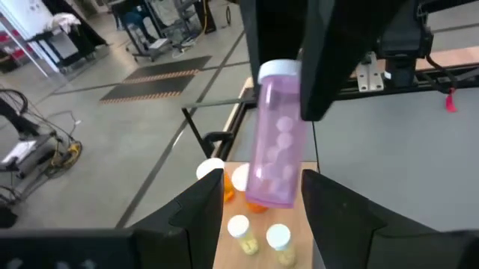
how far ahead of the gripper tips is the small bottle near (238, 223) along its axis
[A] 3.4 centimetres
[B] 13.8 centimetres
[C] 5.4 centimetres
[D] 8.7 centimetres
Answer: [B]
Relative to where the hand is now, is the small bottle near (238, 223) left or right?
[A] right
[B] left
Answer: [B]
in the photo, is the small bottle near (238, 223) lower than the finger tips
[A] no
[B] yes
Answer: [B]
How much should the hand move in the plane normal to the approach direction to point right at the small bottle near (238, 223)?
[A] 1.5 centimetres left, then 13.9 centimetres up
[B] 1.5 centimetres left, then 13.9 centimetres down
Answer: [B]
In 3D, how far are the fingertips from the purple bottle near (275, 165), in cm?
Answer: 1.2 centimetres
